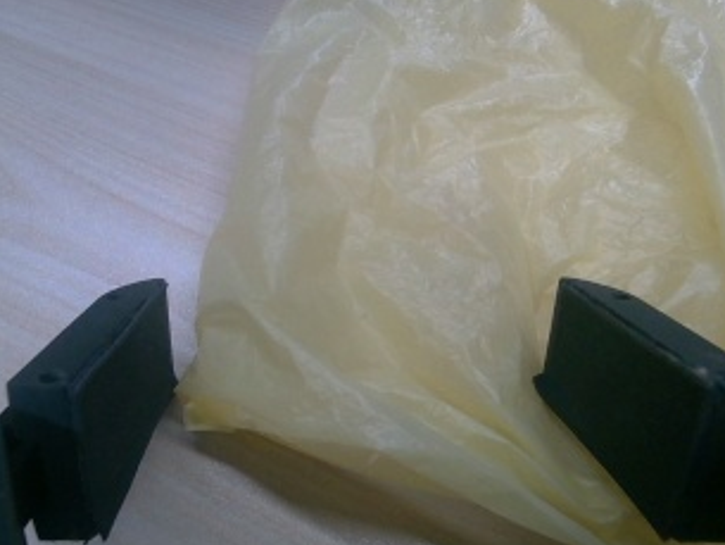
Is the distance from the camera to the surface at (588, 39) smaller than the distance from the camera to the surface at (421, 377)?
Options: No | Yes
No
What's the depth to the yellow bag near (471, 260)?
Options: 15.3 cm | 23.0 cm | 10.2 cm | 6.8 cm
10.2 cm
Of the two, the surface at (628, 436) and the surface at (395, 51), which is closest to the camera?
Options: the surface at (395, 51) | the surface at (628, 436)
the surface at (628, 436)
